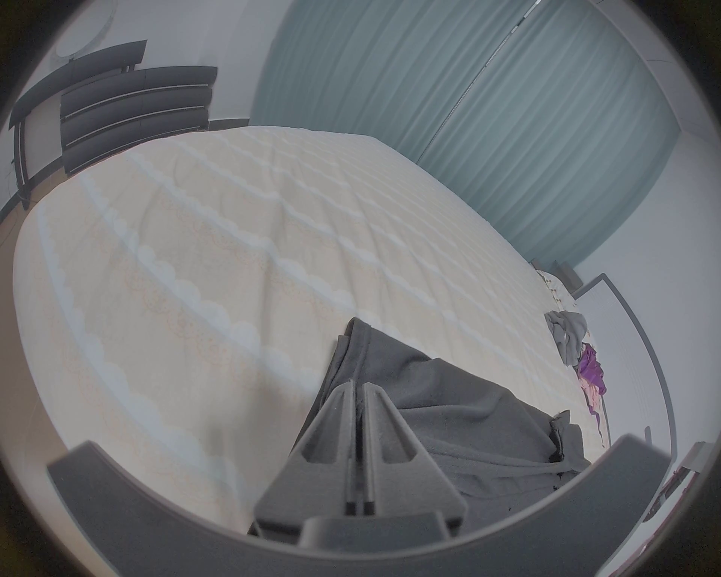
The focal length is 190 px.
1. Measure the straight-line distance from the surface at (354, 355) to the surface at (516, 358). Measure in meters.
0.307
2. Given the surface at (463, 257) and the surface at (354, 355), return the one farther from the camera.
surface at (463, 257)
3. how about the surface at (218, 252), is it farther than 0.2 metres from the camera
nope
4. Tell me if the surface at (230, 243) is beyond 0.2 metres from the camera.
nope
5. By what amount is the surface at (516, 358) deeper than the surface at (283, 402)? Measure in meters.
0.158
